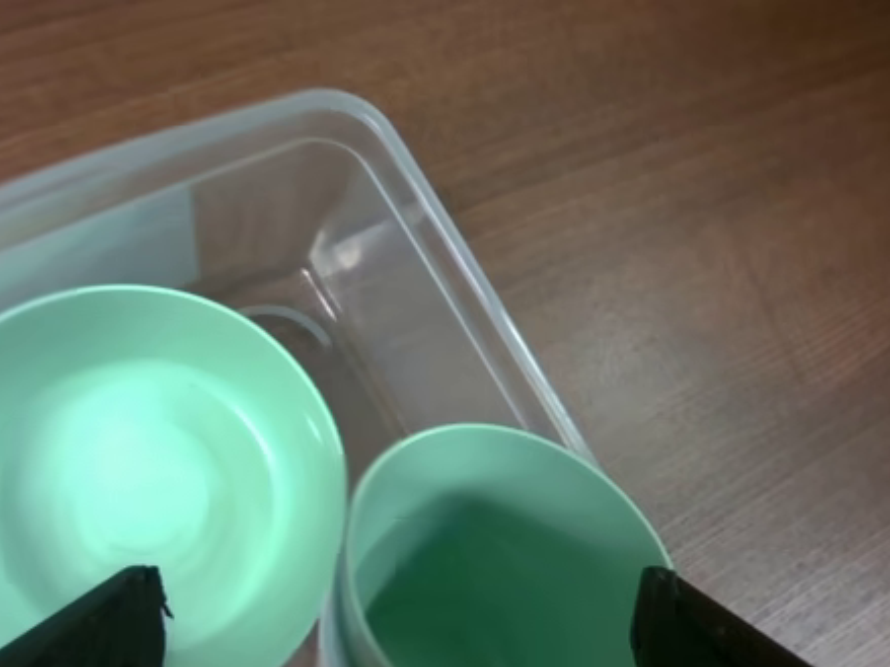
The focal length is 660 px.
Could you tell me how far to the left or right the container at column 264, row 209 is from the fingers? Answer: Left 44 mm
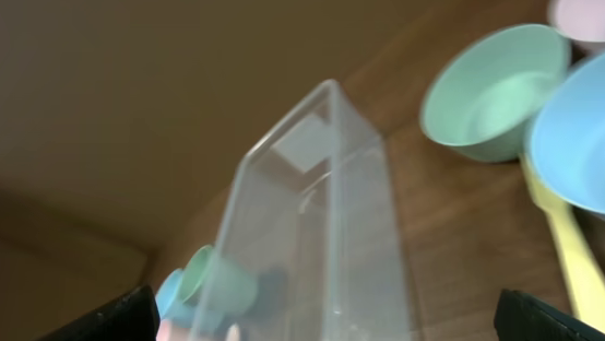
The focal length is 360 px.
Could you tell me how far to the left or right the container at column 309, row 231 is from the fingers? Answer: Left 36 mm
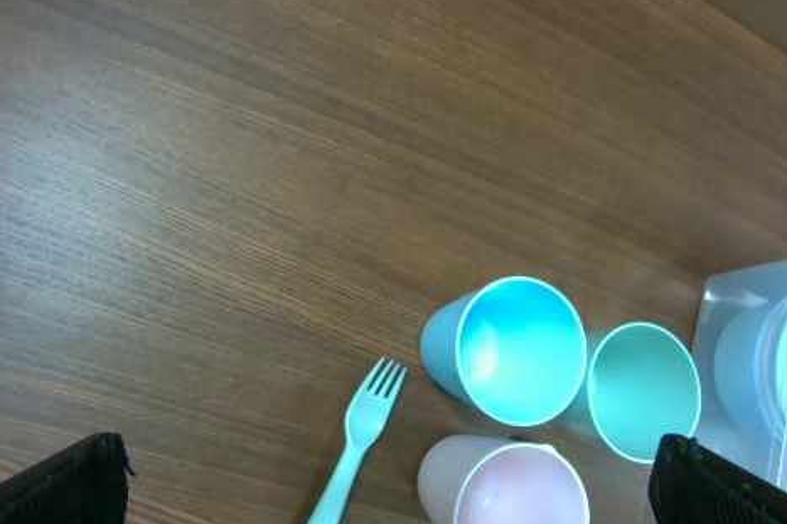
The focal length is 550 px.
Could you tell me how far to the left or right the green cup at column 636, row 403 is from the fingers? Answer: Right 150 mm
